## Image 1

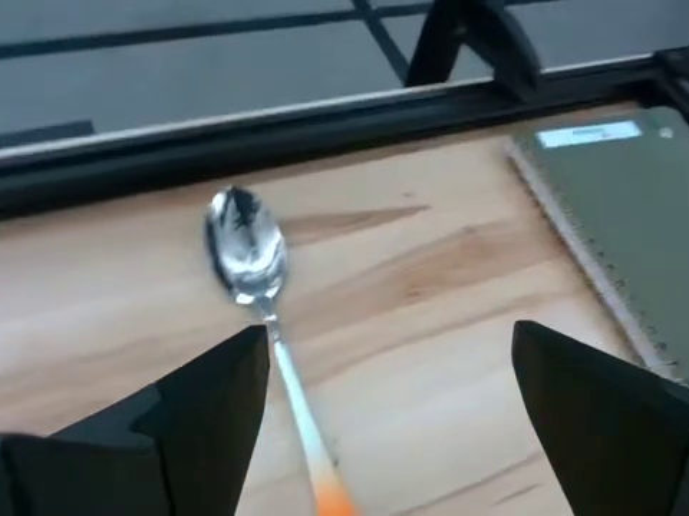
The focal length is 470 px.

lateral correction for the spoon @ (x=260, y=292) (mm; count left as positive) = 48
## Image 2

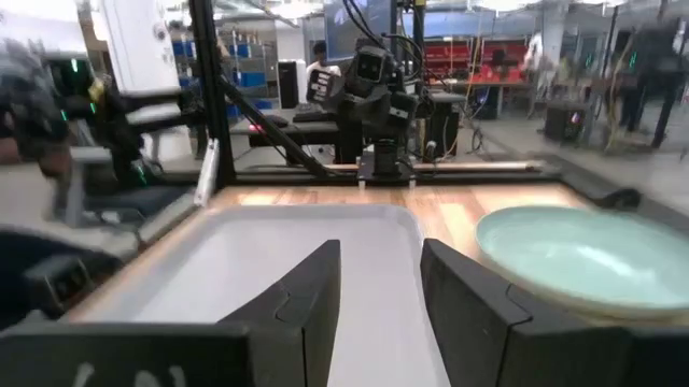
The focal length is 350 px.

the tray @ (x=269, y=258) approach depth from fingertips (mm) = 318
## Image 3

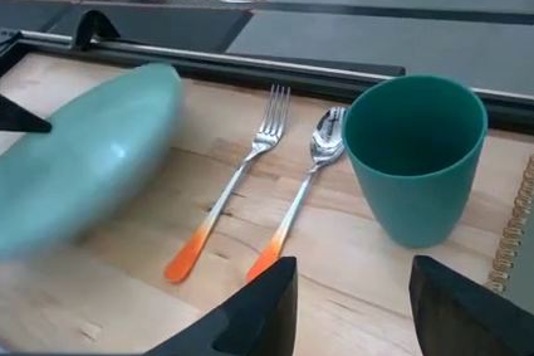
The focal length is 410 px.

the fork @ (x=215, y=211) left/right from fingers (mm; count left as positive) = 100
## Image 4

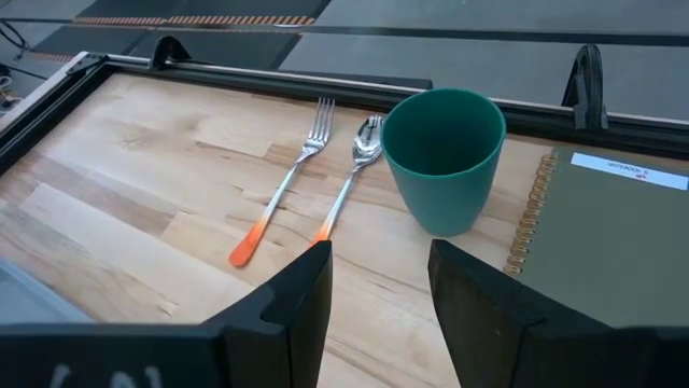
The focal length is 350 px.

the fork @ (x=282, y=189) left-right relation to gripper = left
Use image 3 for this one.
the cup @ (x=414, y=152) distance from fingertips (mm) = 187
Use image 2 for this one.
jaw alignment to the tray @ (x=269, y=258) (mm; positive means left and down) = 120, 190
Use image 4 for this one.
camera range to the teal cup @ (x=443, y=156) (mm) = 279
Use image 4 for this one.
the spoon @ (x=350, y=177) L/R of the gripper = left
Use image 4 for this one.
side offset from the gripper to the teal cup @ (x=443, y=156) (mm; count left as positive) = -65
